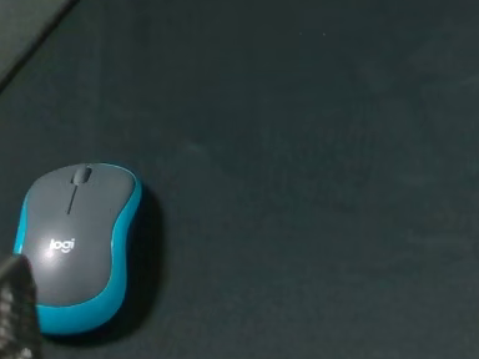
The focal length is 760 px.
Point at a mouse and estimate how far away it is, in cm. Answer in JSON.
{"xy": [79, 207], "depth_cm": 37.8}
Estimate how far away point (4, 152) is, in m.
0.439
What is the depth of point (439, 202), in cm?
42.5
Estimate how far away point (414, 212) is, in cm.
42.1
